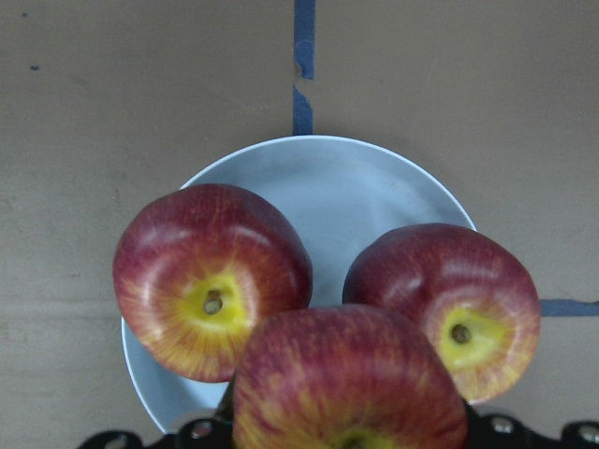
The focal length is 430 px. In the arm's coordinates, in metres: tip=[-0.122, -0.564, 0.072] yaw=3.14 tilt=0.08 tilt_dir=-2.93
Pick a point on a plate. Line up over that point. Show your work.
Plate: at (343, 191)
Spot straight below the gripper: (314, 322)
Offset right in the picture ≈ 0.015 m
Offset up in the picture ≈ 0.070 m
Picture right, in the arm's axes = (cos(yaw), sin(yaw)) = (cos(3.14), sin(3.14)) = (-1.000, 0.002)
Picture up, in the arm's axes = (-sin(yaw), cos(yaw)) = (-0.002, -1.000)
Move = offset right * picture right + offset up * picture up = 0.015 * (-1.000, 0.002) + 0.070 * (-0.002, -1.000) = (-0.015, -0.070) m
New position = tip + move = (-0.122, -0.564) + (-0.015, -0.070) = (-0.137, -0.634) m
Length of the move = sqrt((-0.015)^2 + (-0.070)^2) = 0.072 m
Already lined up (within 0.02 m)? 0.072 >= 0.02, so no
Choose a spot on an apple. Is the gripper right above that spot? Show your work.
Apple: at (211, 259)
Spot straight below the gripper: (314, 322)
Offset right in the picture ≈ -0.043 m
Offset up in the picture ≈ 0.048 m
Picture right, in the arm's axes = (cos(yaw), sin(yaw)) = (cos(3.14), sin(3.14)) = (-1.000, 0.002)
Picture up, in the arm's axes = (-sin(yaw), cos(yaw)) = (-0.002, -1.000)
Move = offset right * picture right + offset up * picture up = -0.043 * (-1.000, 0.002) + 0.048 * (-0.002, -1.000) = (0.043, -0.048) m
New position = tip + move = (-0.122, -0.564) + (0.043, -0.048) = (-0.079, -0.612) m
Length of the move = sqrt(0.043^2 + (-0.048)^2) = 0.064 m
Lined up (within 0.02 m)? 0.064 >= 0.02, so no
